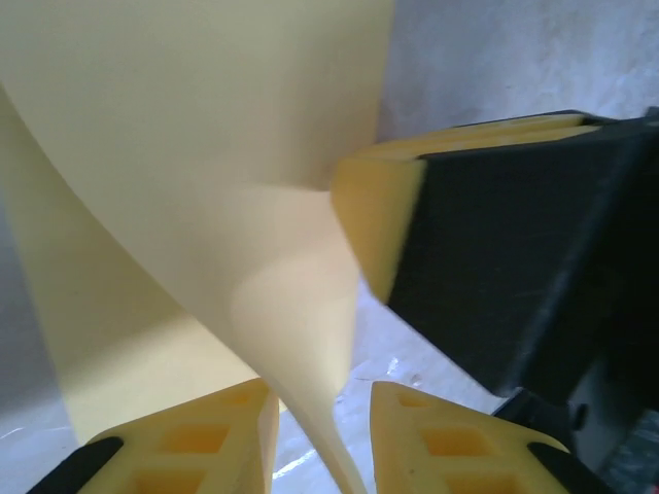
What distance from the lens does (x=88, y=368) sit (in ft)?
0.305

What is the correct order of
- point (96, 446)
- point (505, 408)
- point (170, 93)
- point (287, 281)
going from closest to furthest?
point (96, 446) → point (170, 93) → point (287, 281) → point (505, 408)

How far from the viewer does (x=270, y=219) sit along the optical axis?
0.369ft

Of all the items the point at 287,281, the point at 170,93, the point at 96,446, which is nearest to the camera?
the point at 96,446

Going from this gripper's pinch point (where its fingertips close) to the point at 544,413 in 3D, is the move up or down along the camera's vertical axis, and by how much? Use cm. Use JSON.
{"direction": "down", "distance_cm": 12.2}

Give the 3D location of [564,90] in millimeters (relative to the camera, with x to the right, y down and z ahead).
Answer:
(127, -84, 210)

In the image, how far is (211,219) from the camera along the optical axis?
0.100 meters

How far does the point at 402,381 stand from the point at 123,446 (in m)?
0.169

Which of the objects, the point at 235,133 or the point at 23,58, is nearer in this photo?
the point at 23,58

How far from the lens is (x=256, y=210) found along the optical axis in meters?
0.108

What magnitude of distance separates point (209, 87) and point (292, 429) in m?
0.128

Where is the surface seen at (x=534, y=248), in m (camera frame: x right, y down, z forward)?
(0.036, 0.000, 0.068)

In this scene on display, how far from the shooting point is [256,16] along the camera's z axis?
89mm

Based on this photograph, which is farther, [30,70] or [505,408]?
[505,408]

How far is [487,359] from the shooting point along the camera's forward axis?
0.264 ft

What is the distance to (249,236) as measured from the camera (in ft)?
0.361

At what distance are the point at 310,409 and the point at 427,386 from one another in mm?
99

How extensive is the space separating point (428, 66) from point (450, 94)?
0.018 m

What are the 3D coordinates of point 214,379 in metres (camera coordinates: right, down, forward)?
(-0.032, 0.039, 0.121)

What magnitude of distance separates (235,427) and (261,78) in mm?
75

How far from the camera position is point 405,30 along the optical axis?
0.120 m

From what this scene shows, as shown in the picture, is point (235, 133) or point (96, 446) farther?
point (235, 133)

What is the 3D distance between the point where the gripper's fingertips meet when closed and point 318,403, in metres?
0.075

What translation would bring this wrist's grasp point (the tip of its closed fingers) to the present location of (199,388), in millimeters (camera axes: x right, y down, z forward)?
(-37, 6, 24)

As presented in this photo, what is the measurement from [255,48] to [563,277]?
79 millimetres

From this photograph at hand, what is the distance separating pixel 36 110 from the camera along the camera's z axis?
0.228 ft

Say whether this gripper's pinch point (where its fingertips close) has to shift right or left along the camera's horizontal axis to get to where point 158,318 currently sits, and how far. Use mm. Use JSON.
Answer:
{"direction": "left", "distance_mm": 42}
